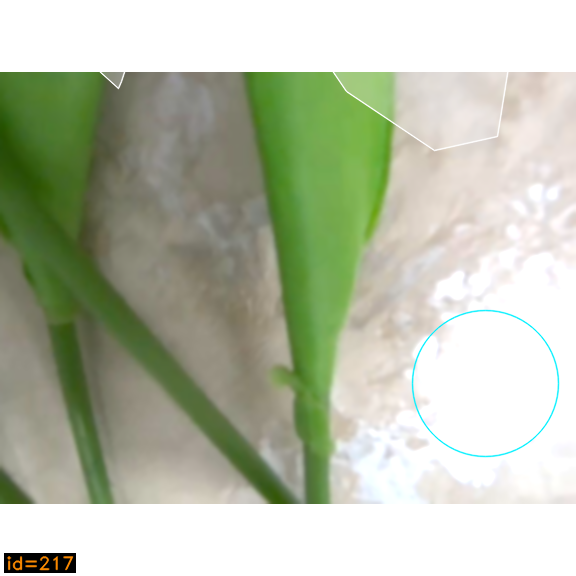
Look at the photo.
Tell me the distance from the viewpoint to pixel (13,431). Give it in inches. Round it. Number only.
4
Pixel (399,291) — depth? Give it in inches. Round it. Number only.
3
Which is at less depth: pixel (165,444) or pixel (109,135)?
pixel (109,135)
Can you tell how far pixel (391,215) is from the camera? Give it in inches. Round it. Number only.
3
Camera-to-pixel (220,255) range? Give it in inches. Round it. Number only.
3
